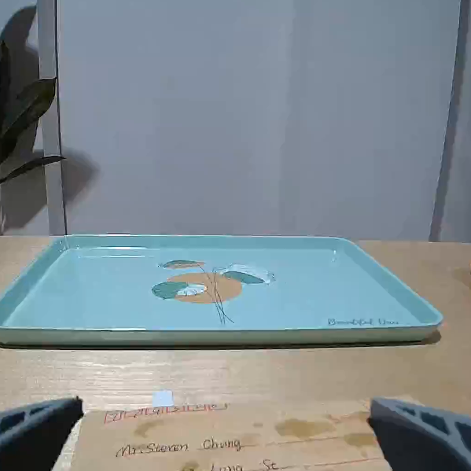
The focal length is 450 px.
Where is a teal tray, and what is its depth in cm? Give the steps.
Position in the image: (95, 289)
Endpoints: (6, 290), (411, 290)
Span in the image = 411 − 6 = 405 px
Actual span ≈ 34.4 cm
Depth = focal length × actual span / span in the image = 450 × 34.4 / 405 = 38.2 cm
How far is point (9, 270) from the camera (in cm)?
43.9
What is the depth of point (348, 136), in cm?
143.7
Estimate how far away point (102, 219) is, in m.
1.615
